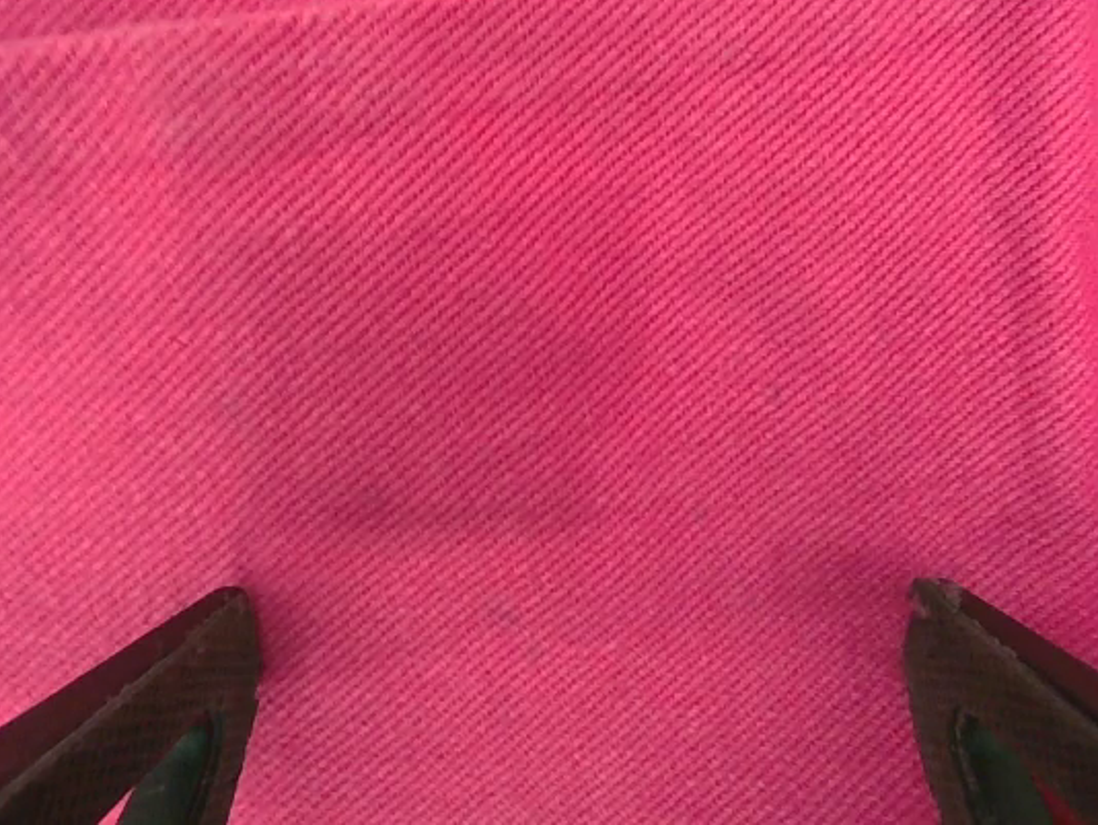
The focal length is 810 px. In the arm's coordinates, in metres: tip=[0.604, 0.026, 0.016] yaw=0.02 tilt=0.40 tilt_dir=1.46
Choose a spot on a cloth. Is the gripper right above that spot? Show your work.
Cloth: pixel (562, 264)
Where the gripper would land: (581, 615)
Error right in the picture ≈ -0.002 m
Error up in the picture ≈ 0.043 m
Picture right, in the arm's axes = (cos(yaw), sin(yaw)) = (cos(0.02), sin(0.02)) = (1.000, 0.020)
Picture up, in the arm's axes = (-sin(yaw), cos(yaw)) = (-0.020, 1.000)
Move = error right × picture right + error up × picture up = -0.002 × (1.000, 0.020) + 0.043 × (-0.020, 1.000) = (-0.003, 0.043) m
Target = tip + move = (0.604, 0.026) + (-0.003, 0.043) = (0.601, 0.069) m
Length of the move = √((-0.003)² + 0.043²) = 0.043 m
Lined up (within 0.02 m)? 0.043 ≥ 0.02, so no
